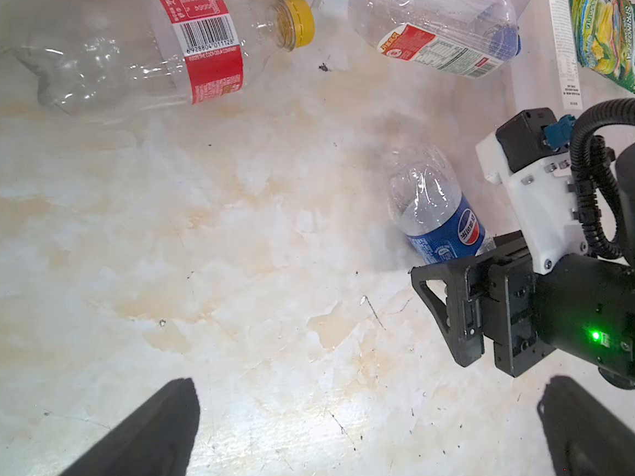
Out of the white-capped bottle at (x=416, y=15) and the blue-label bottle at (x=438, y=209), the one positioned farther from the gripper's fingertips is the white-capped bottle.
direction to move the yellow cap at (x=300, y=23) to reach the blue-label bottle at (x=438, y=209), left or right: right
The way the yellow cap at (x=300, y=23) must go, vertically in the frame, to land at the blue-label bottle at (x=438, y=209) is down.
